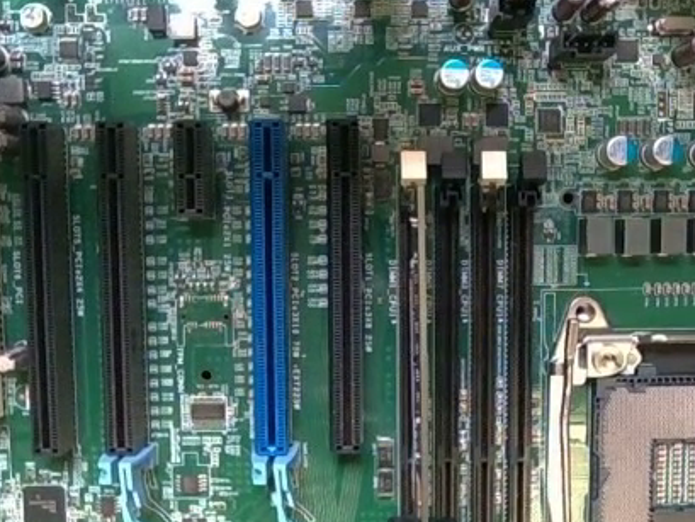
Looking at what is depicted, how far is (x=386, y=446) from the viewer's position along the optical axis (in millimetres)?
190

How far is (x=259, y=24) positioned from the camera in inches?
7.42

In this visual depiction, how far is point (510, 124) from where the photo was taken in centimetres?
18.8

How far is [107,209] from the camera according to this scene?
0.18 meters

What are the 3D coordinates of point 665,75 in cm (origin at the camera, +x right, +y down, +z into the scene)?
(9.0, -5.2, 18.6)

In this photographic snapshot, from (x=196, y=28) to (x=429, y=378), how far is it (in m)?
0.12

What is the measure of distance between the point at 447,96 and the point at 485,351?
0.07 m

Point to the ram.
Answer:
(420, 364)

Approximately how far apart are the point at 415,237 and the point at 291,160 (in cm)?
4.1

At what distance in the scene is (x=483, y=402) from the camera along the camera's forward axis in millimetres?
188

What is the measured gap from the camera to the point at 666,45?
0.611ft

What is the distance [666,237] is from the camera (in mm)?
182

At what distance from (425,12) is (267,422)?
12.1cm

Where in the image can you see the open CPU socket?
(680, 470)

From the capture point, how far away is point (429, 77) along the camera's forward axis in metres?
0.19

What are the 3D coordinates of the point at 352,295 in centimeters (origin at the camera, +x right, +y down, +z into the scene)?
(0.2, 1.0, 18.6)
